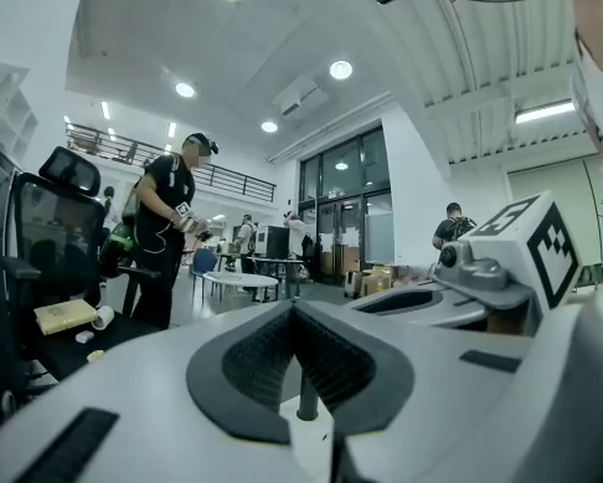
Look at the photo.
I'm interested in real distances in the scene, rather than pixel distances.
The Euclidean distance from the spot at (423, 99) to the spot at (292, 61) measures 3.7 meters.
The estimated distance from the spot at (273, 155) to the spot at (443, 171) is 5.6 meters.
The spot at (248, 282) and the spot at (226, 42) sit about 5.2 meters from each other.
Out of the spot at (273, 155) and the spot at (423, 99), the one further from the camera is the spot at (273, 155).
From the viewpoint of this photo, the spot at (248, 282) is 1.1 meters away.
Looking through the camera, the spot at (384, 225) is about 4.3 meters away.
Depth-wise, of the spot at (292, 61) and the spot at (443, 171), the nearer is the spot at (443, 171).
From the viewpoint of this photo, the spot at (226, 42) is 2.6 meters away.
